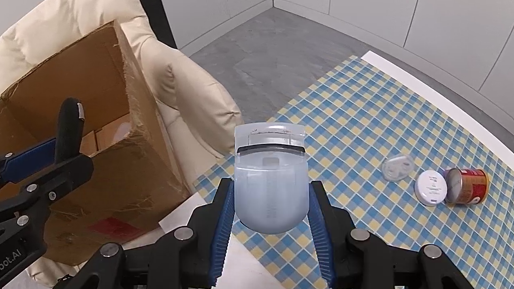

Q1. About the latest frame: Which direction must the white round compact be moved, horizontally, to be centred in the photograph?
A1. Left.

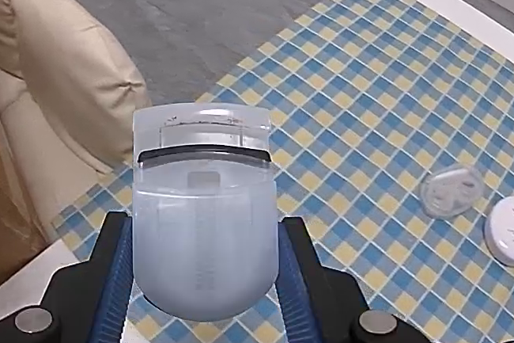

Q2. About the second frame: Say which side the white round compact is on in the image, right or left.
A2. Right.

